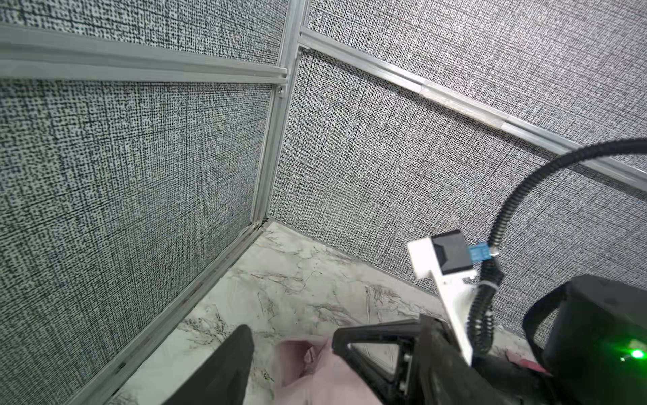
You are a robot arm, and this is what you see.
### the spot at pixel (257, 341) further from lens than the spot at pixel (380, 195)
no

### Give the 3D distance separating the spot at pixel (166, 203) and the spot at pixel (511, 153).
About 71.5 centimetres apart.

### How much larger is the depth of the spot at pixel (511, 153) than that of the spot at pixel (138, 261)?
It's 17.0 centimetres farther away.

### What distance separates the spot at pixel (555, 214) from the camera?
It's about 56.0 centimetres away.

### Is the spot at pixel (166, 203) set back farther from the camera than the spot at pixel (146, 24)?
yes

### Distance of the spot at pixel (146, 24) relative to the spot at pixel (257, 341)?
The distance is about 46.1 centimetres.

